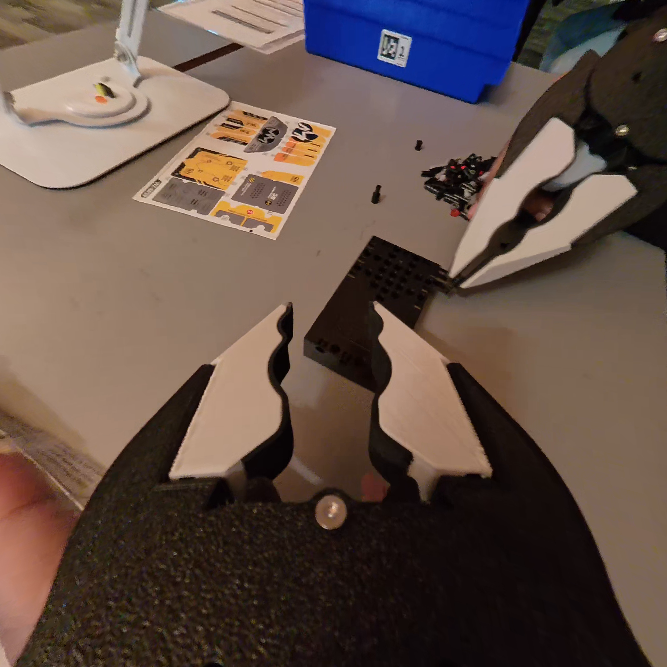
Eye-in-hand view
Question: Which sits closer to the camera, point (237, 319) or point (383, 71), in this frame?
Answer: Point (237, 319) is nearer the lens.

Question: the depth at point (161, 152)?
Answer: That's 10.8 in.

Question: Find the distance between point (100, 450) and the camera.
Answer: Maybe 5.9 in.

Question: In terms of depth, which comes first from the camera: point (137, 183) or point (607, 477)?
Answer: The nearer one is point (607, 477).

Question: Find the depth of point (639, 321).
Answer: Roughly 9.1 in.

